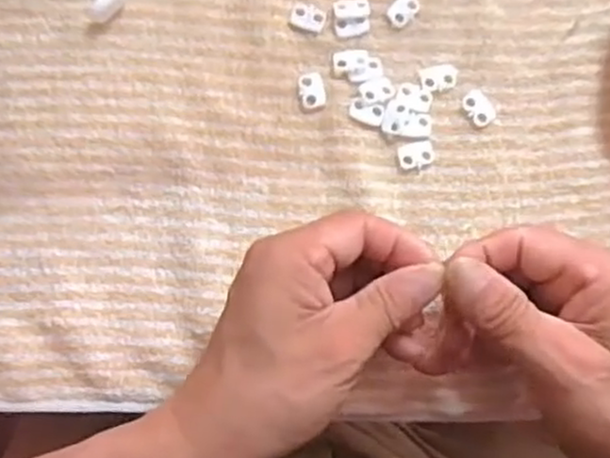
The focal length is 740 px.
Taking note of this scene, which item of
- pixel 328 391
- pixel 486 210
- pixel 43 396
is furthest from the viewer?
pixel 486 210

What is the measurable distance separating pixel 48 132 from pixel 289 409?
0.20m

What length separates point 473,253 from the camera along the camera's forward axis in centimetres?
32.9

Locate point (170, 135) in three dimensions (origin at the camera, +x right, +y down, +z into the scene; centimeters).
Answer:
(-6.9, -4.8, 38.2)

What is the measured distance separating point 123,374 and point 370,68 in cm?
20.2

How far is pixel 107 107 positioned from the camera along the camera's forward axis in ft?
1.26

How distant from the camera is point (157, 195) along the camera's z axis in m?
0.38

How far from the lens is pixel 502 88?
40.5 cm

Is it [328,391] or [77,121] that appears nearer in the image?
[328,391]

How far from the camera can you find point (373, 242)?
317 mm

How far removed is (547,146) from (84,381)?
0.27m

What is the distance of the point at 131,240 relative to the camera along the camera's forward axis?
0.37 m

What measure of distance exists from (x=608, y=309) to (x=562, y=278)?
0.02m

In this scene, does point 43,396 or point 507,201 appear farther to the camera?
point 507,201

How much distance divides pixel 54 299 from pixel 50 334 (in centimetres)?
1.7

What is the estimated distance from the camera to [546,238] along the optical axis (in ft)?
1.05

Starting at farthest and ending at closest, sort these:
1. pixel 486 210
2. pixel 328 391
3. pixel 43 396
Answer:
pixel 486 210, pixel 43 396, pixel 328 391

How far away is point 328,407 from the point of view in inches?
11.43

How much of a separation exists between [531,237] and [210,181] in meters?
0.16

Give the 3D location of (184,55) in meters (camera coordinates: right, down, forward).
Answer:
(-0.063, -0.091, 0.392)

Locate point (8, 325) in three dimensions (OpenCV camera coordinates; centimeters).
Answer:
(-14.5, 4.7, 35.7)

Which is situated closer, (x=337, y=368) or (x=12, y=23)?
(x=337, y=368)

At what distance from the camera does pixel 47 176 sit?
375mm
